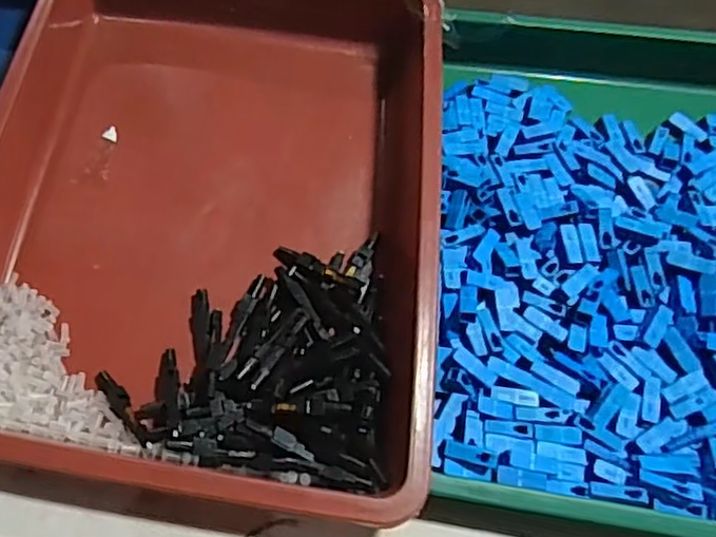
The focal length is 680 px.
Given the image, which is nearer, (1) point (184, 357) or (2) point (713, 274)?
(1) point (184, 357)

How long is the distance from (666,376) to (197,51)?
0.363 metres

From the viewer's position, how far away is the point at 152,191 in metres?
0.424

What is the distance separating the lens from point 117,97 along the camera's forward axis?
1.473 feet

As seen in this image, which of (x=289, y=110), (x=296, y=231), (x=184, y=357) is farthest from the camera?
(x=289, y=110)

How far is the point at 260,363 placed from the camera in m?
0.371

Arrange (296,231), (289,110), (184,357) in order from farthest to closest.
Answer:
(289,110)
(296,231)
(184,357)

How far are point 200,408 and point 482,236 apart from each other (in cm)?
19.4

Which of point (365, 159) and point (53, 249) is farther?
point (365, 159)

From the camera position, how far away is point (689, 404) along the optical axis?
0.410 metres

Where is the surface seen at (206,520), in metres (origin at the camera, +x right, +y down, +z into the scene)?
(-0.079, 0.129, 0.345)

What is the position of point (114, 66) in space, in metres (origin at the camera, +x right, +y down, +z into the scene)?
(-0.176, -0.146, 0.459)

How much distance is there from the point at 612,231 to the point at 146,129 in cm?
29.8

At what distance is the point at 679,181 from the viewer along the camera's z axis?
1.557 feet

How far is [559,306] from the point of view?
0.420 metres

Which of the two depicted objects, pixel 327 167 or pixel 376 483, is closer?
pixel 376 483

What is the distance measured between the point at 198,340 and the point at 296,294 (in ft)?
0.206

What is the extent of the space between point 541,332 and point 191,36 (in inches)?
12.48

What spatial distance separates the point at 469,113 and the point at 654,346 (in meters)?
0.181

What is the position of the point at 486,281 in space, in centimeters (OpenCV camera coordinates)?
(6.9, 0.6, 41.4)

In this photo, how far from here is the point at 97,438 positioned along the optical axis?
34.6 cm

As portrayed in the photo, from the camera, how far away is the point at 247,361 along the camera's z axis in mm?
371

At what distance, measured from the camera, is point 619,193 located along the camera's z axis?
46.5 cm
